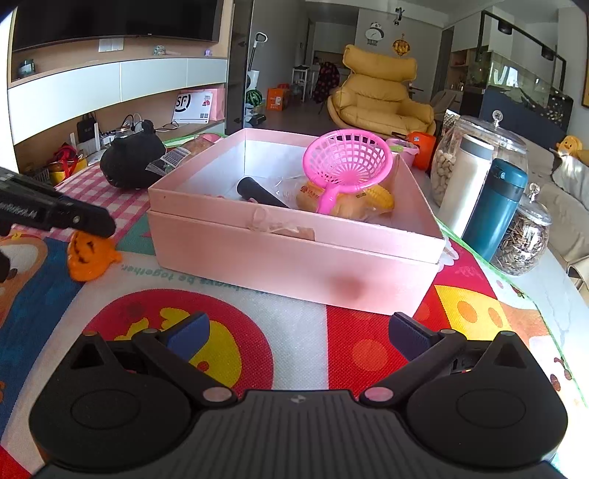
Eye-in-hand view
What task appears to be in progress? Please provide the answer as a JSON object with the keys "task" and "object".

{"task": "holding a small object near an open box, possibly to place it inside", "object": "small orange toy-like item"}

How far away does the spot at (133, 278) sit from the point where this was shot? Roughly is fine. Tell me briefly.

Close to 7 in.

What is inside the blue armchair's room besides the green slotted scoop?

The armchair is yellow; the scoop is pink.

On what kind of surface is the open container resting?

A table with a colourful, patterned covering.

